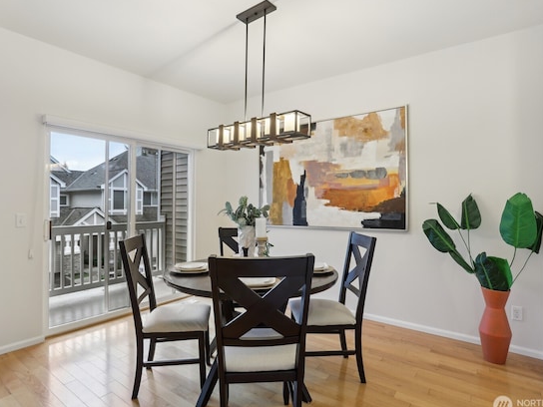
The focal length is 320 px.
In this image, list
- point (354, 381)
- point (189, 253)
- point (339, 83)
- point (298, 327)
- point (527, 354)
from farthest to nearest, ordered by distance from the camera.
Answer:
point (189, 253) → point (339, 83) → point (527, 354) → point (354, 381) → point (298, 327)

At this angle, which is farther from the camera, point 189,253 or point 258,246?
point 189,253

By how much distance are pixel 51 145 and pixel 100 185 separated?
0.59 meters

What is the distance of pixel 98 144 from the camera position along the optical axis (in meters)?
3.33

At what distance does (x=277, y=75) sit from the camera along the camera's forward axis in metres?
3.63

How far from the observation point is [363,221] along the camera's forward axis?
11.2 ft

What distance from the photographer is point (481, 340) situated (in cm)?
256

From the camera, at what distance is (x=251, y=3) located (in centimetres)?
231

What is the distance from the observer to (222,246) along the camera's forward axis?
10.5ft

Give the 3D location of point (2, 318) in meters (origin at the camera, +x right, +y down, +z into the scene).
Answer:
(-2.25, 0.96, 2.59)

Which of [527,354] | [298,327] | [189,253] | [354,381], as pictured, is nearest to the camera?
[298,327]

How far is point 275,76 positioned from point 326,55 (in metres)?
0.71

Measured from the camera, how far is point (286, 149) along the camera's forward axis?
13.0 feet

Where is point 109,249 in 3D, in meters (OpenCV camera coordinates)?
(-1.78, 0.51, 3.41)

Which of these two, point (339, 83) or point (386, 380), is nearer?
point (386, 380)

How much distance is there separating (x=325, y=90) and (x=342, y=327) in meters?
2.70

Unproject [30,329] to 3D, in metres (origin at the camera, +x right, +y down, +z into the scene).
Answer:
(-2.13, 1.11, 2.73)

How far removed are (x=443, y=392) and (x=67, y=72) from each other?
4068mm

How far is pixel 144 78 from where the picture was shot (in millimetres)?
3626

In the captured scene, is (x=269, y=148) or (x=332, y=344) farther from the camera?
(x=269, y=148)

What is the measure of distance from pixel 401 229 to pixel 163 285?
120 inches

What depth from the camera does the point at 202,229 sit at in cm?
434

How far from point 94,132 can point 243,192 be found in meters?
1.98
